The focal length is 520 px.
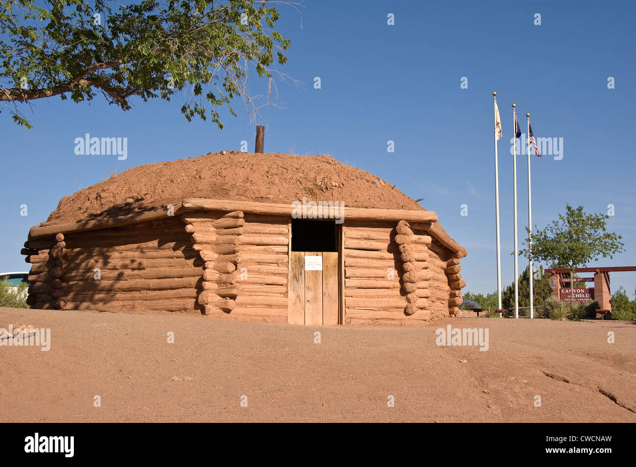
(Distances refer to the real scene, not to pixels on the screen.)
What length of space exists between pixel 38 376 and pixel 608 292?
95.0ft

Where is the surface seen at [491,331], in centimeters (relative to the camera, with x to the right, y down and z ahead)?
(422, 237, 1269)

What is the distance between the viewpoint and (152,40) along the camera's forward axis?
993cm

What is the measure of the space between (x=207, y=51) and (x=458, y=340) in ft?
25.4

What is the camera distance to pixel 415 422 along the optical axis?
20.5ft

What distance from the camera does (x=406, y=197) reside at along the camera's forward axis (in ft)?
56.2

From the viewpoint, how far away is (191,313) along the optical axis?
12695 millimetres

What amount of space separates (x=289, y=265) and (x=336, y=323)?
200 centimetres

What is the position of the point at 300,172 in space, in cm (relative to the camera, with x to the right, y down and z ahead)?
(-53, -187, 1585)

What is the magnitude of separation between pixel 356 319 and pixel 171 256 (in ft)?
16.6

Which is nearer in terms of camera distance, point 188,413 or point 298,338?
point 188,413

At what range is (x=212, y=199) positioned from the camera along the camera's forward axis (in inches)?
503

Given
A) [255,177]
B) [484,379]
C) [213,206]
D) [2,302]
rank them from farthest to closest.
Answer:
[2,302], [255,177], [213,206], [484,379]

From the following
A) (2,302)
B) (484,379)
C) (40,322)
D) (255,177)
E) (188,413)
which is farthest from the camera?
(2,302)

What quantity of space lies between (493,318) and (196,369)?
1165cm

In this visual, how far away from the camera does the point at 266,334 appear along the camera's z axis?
404 inches

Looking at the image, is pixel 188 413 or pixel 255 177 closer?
pixel 188 413

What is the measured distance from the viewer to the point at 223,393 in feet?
23.6

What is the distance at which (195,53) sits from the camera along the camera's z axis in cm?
1056

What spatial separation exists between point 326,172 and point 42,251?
8758 millimetres

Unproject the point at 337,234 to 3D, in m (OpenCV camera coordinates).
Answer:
(0.53, 0.03, 14.22)

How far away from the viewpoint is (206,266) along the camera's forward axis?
12688mm
